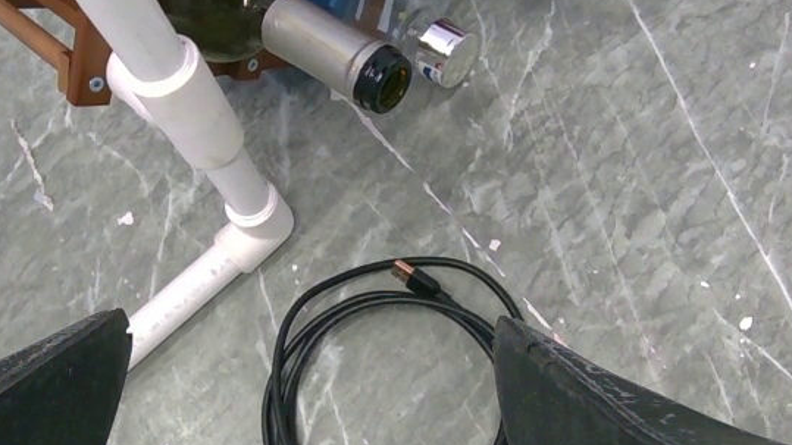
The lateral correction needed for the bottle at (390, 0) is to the right.
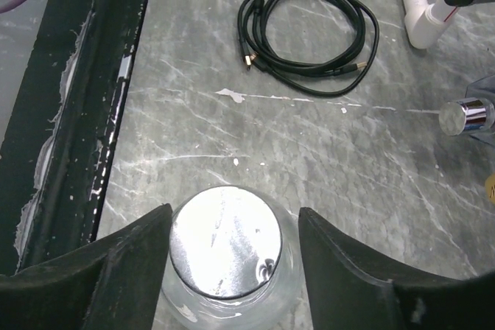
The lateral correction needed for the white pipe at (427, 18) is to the right.
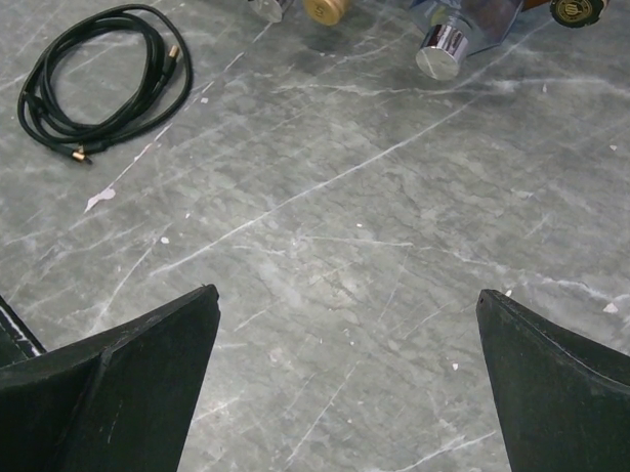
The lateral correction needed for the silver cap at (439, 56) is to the right.
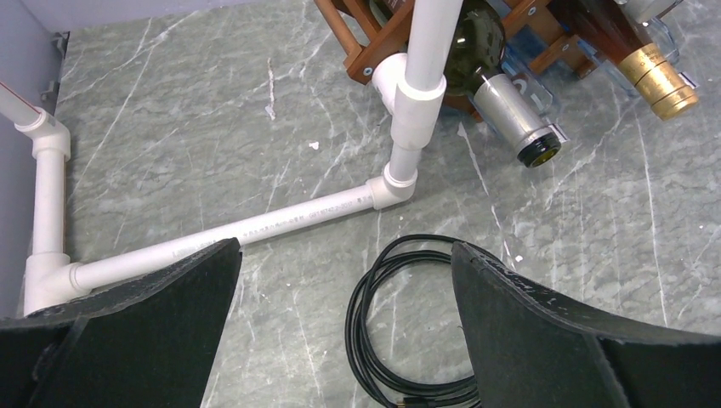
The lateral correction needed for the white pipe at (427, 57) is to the right.
